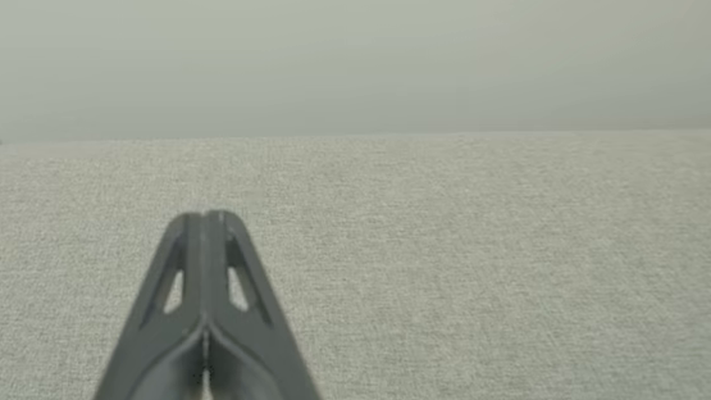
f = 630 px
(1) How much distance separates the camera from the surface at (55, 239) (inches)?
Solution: 12.2 in or so.
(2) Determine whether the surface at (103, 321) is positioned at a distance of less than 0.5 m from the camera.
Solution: Yes.
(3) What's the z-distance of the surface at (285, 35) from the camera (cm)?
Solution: Close to 65.5 cm.
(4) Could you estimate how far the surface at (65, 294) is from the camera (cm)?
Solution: 27.7 cm, roughly.
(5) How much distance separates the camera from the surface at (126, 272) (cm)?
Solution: That's 29.5 cm.
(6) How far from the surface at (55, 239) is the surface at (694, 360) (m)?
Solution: Somewhere around 0.293 m.
